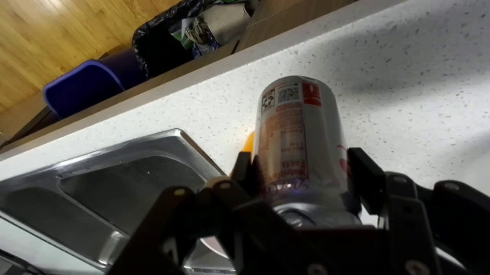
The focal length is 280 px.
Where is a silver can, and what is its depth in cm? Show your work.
Position in the image: (300, 147)
Edges: (259, 164), (345, 145)
Size in the image = sqrt((345 - 259)^2 + (164 - 145)^2) = 88 px
Physical size ≈ 5.0 cm
Distance = focal length * physical size / size in the image = 280 * 5.0 / 88 = 15.9 cm
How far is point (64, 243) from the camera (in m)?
0.946
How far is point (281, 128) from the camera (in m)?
0.160
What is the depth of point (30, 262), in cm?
129.2
